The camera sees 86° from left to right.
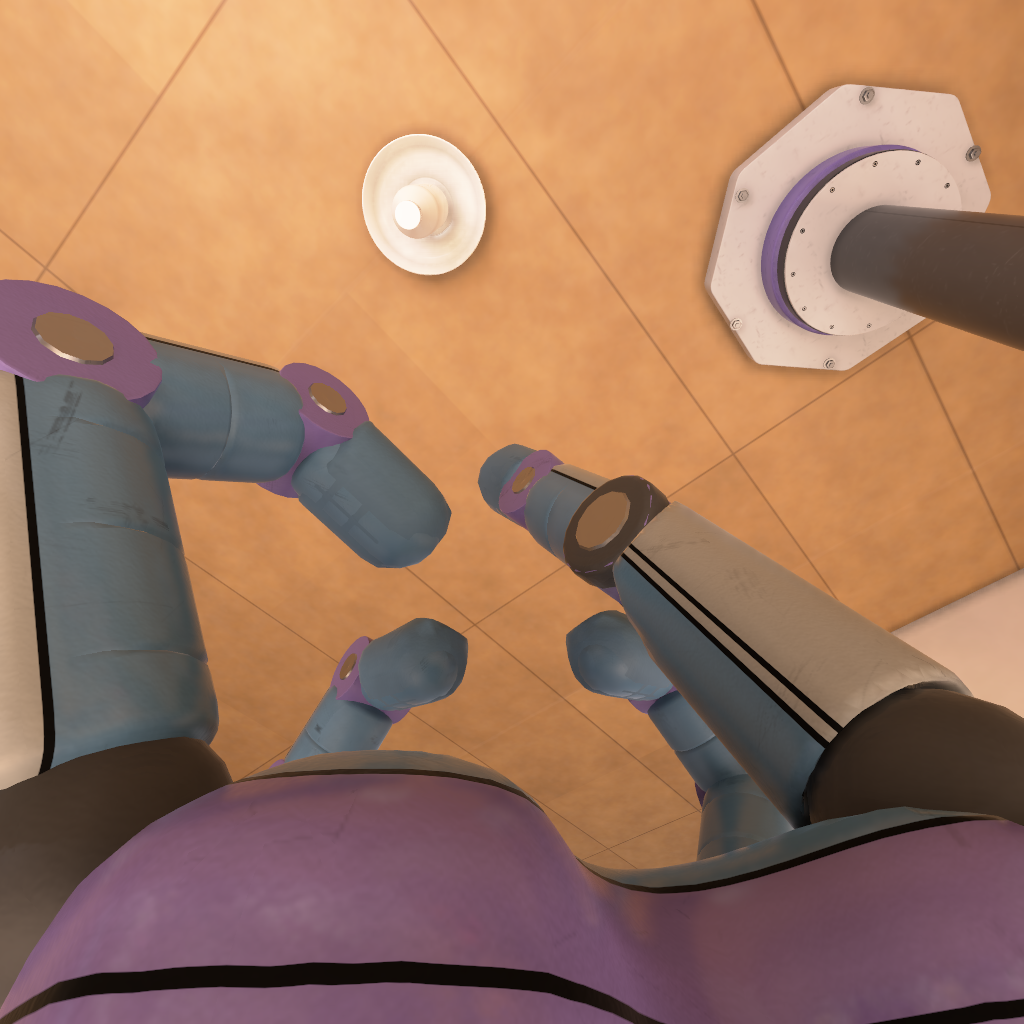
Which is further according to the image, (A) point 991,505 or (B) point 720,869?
(A) point 991,505

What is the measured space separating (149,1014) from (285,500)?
1.568 metres

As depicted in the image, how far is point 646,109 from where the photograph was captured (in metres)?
1.031

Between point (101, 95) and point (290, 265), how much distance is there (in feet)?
1.342

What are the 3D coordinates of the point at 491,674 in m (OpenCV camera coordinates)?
(-0.068, 0.541, 1.827)

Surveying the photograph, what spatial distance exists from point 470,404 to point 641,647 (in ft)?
4.058

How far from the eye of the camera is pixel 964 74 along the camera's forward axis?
100.6 cm

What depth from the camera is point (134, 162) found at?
42.22 inches

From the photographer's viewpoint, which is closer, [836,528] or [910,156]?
[910,156]

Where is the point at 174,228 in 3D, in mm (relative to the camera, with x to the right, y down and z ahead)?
(-696, -585, 1133)

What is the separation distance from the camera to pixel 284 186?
3.591ft

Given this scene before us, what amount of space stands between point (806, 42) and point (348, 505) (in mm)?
1334

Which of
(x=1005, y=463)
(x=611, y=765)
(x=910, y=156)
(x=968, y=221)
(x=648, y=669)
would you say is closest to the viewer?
(x=648, y=669)

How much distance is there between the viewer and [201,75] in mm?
1003

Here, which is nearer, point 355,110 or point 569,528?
point 569,528

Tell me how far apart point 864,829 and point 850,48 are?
139.9cm

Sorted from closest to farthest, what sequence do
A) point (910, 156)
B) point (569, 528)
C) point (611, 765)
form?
point (569, 528) < point (910, 156) < point (611, 765)

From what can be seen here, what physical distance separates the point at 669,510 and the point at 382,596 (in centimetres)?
162.9

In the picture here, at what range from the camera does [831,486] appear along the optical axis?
145.7 cm

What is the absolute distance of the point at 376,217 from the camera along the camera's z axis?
109.9 cm

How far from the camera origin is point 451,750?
2038mm

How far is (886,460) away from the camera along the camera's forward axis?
1417 millimetres

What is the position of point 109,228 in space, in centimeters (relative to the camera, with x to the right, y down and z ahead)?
(-83.0, -58.5, 113.2)
